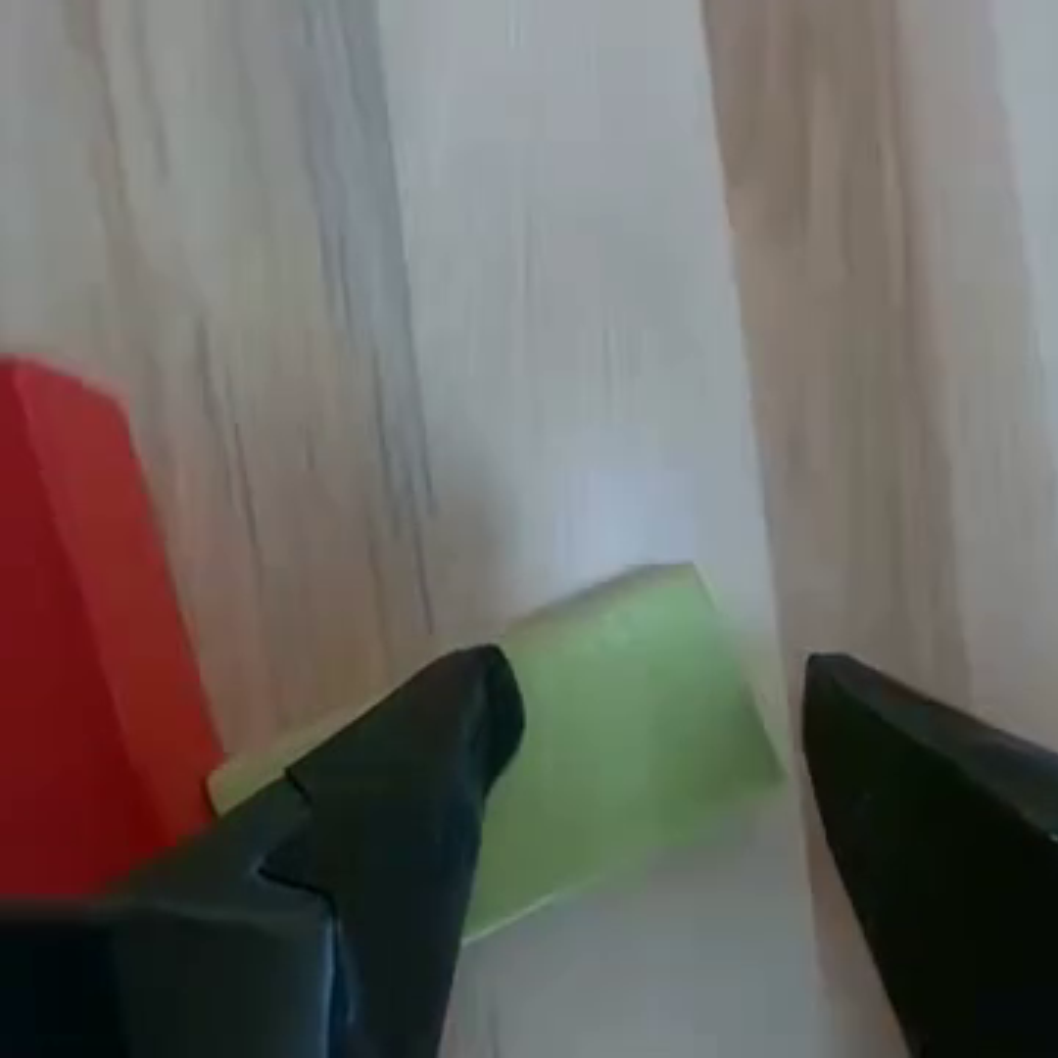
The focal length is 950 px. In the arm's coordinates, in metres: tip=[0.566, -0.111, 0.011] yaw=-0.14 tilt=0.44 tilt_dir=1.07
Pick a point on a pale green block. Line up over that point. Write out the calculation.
Pale green block: pixel (648, 750)
Where the gripper would land: (655, 694)
Gap right in the image ≈ -0.001 m
Gap up in the image ≈ -0.006 m
Image right, in the arm's axes = (cos(yaw), sin(yaw)) = (cos(-0.14), sin(-0.14)) = (0.990, -0.140)
Image up, in the arm's axes = (-sin(yaw), cos(yaw)) = (0.140, 0.990)
Move = gap right * image right + gap up * image up = -0.001 * (0.990, -0.140) + (-0.006) * (0.140, 0.990) = (-0.002, -0.006) m
Target = tip + move = (0.566, -0.111) + (-0.002, -0.006) = (0.564, -0.117) m
Distance to move = sqrt((-0.002)^2 + (-0.006)^2) = 0.006 m
Already lined up (within 0.02 m)? 0.006 < 0.02, so yes
